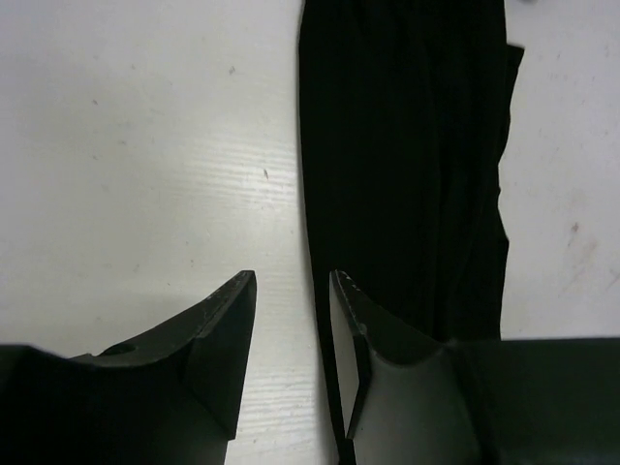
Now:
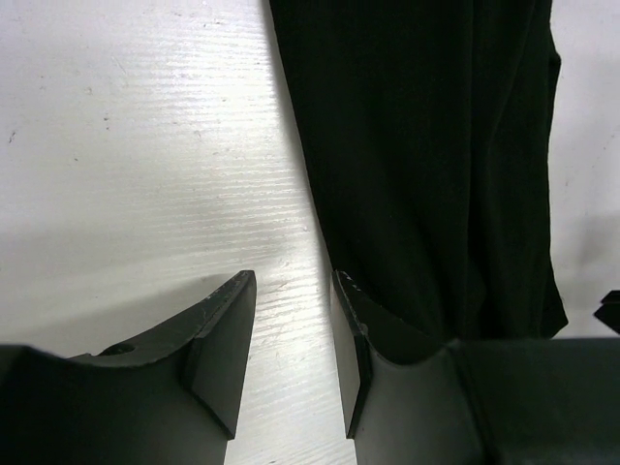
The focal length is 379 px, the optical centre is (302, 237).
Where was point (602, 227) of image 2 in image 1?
hidden
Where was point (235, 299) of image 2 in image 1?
on the gripper
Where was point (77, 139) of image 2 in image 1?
[172, 272]
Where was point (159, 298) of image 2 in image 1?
hidden
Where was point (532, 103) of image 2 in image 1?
[487, 268]
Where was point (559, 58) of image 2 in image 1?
[509, 238]
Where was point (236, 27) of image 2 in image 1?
[281, 210]
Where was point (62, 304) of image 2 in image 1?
hidden
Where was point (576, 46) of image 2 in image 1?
[523, 229]
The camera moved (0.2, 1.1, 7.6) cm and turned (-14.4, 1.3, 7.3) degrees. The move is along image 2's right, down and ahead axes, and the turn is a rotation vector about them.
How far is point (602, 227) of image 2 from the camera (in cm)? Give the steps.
In image 1: hidden, so can't triangulate
Depth ≈ 28.1 cm
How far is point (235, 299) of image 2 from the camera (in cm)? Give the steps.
In image 1: it moves with the camera, so can't triangulate
Depth ≈ 11.3 cm
